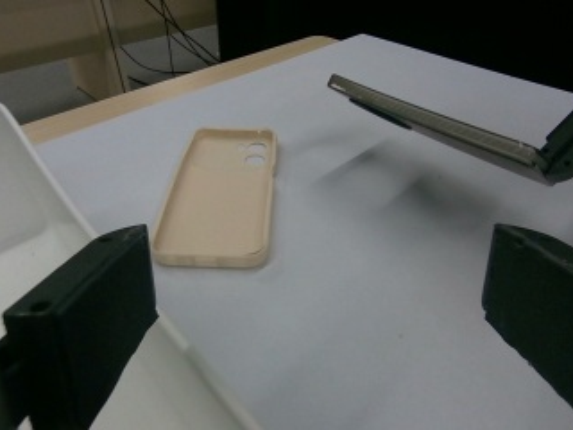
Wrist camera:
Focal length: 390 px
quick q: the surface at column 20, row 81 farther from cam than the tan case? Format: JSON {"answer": true}
